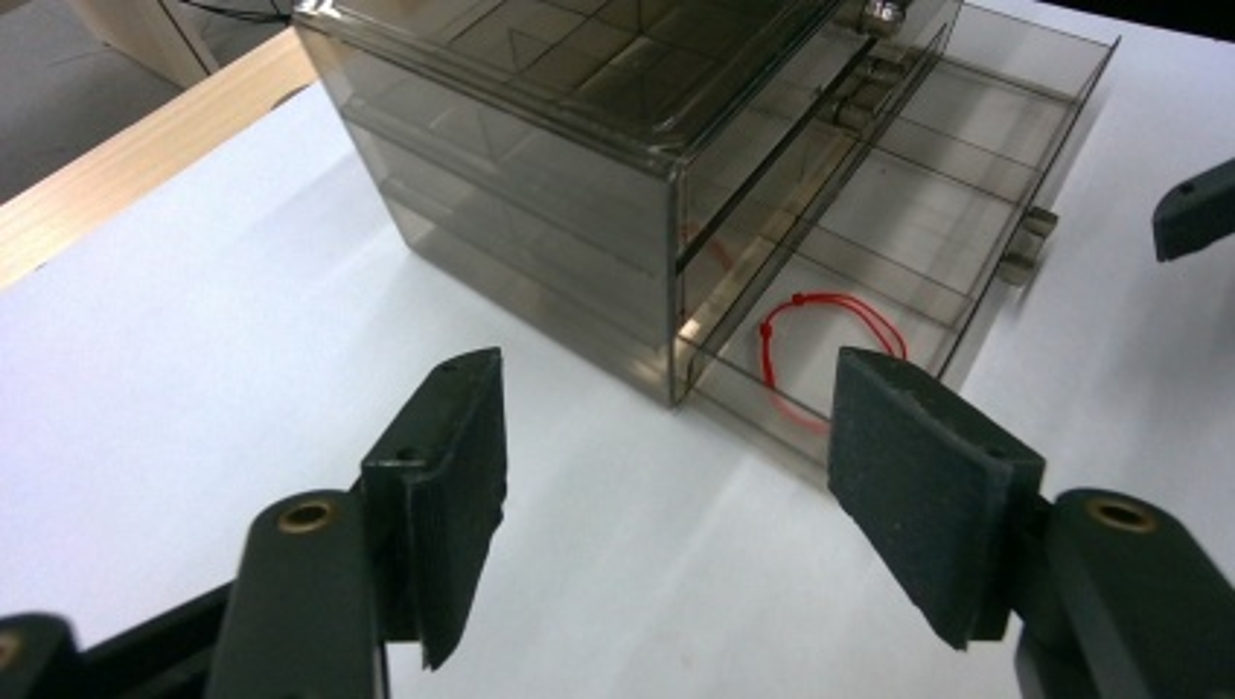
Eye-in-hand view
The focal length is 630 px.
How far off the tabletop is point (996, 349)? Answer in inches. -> 0.0 inches
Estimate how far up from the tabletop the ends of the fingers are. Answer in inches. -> 3.8 inches
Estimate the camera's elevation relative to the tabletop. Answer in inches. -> 7.7 inches
